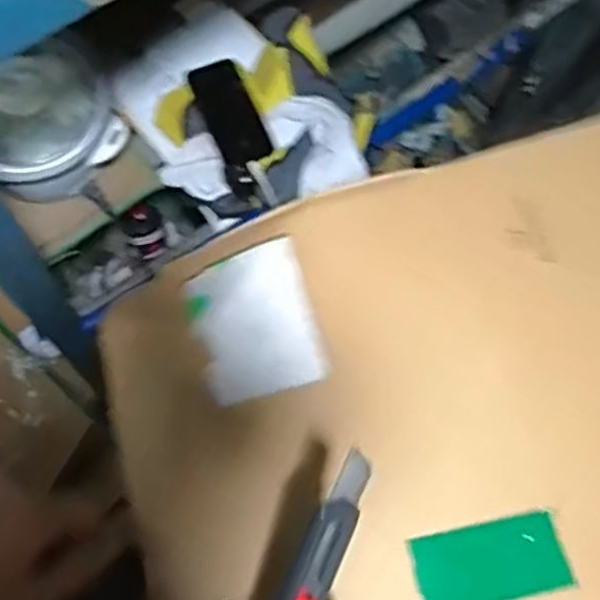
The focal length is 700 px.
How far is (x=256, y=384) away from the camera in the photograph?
1.515ft

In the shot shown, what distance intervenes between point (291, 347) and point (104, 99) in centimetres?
51.2

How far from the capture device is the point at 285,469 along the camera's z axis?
0.450 m

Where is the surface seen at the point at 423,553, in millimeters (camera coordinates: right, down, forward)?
(72, 158, 449)

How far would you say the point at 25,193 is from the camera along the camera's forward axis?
830 millimetres

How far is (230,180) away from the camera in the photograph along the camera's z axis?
96.3 centimetres

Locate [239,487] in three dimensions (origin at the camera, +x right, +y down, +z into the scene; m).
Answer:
(-0.042, 0.121, 0.448)

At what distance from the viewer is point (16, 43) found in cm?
40.3

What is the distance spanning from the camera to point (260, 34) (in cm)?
102.3

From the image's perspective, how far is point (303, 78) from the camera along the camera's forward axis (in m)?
1.016

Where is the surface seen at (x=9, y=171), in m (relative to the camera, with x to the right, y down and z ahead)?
(-0.337, -0.148, 0.767)

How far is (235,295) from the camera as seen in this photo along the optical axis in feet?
1.557

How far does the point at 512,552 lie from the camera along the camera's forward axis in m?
0.451
